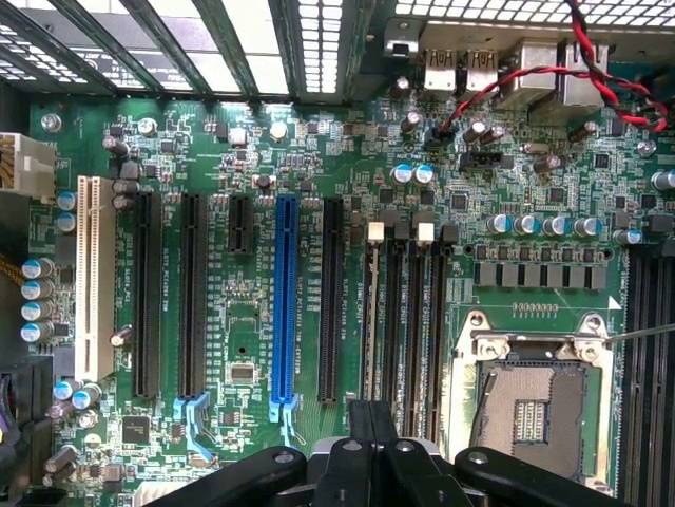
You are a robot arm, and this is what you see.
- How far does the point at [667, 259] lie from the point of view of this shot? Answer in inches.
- around 7.5 in
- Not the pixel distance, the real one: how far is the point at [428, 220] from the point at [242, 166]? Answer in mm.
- around 87 mm
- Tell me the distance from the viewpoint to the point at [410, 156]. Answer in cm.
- around 18.9 cm
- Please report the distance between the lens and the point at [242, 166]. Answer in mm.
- around 187 mm
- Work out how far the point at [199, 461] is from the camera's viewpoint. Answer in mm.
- around 190 mm
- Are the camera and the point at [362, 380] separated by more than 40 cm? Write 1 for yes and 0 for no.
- 0
